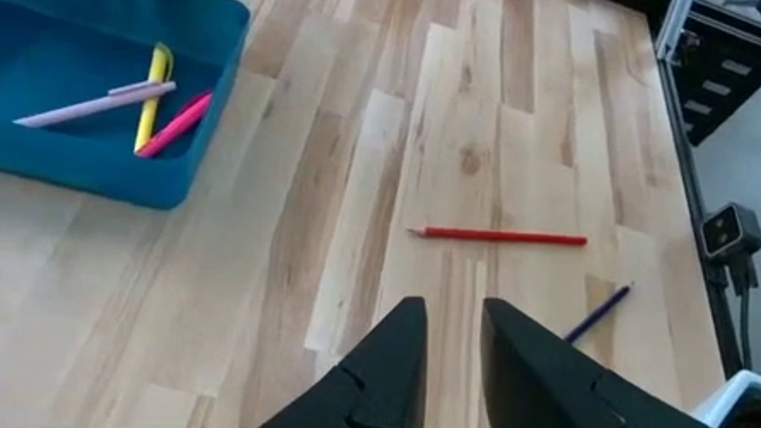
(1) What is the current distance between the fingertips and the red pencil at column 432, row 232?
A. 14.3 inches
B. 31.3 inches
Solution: A.
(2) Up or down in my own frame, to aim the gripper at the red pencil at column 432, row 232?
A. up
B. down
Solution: B.
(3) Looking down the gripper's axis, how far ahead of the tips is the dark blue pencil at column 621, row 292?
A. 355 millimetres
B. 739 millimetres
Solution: A.
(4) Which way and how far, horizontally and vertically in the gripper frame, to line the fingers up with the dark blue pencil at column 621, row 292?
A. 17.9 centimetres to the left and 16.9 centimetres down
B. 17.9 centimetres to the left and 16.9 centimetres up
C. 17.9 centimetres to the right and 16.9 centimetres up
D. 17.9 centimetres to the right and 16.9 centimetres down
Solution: D.
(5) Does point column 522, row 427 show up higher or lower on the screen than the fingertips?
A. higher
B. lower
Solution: B.
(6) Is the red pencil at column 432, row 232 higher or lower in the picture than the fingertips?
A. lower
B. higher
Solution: B.
